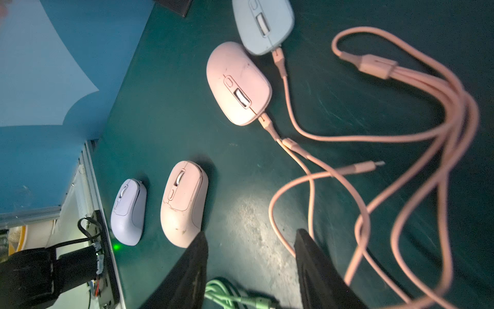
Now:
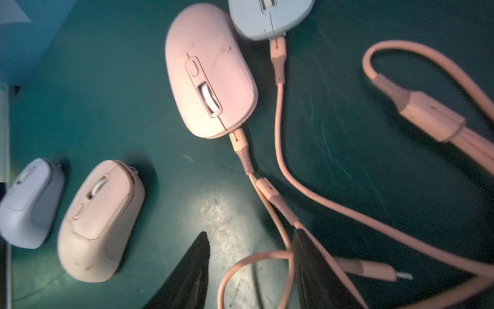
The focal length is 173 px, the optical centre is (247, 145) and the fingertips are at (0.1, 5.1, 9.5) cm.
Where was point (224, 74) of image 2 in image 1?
[248, 80]
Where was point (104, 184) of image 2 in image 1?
[183, 175]
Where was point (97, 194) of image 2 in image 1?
[180, 182]
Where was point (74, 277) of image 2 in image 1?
[174, 243]
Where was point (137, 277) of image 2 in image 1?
[214, 238]
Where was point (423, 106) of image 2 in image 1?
[370, 62]
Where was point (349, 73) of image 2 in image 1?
[327, 57]
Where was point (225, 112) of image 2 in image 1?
[253, 103]
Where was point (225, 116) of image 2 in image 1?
[254, 106]
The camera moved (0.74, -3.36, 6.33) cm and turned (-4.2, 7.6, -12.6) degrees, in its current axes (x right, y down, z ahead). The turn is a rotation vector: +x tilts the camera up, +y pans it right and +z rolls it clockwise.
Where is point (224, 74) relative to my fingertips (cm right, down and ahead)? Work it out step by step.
Same point in image 1: (248, 80)
Lens distortion: small, but non-square pixels can throw off triangulation
Depth by eye ≈ 11.2 cm
Right of the camera ≈ -1.5 cm
Down from the camera ≈ -4.3 cm
Offset = (right, down, depth) - fingertips = (-1.5, -4.3, 11.2) - (0.1, 5.1, 9.5) = (-1.6, -9.4, 1.7) cm
Between the fingers? no
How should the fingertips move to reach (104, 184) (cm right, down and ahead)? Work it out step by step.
Same point in image 1: (183, 175)
Lens distortion: small
Without the rotation = (183, 175) rotated by (4.2, -7.6, 12.6) degrees = (152, 146)
Disparity in x = 152 - 104 = 48 px
Pixels from centre = 152 - 247 = -95 px
Depth = (focal length · move right - pixels from centre · move ahead) / disparity = (173 · 0.74 - (-95) · 6.33) / 48 = (128.02 - (-601.35)) / 48 = 729.37 / 48 = 15.2 cm
Right of the camera ≈ -12.6 cm
Down from the camera ≈ 3.2 cm
Offset = (right, down, depth) - fingertips = (-12.6, 3.2, 15.2) - (0.1, 5.1, 9.5) = (-12.7, -1.9, 5.7) cm
Between the fingers? no
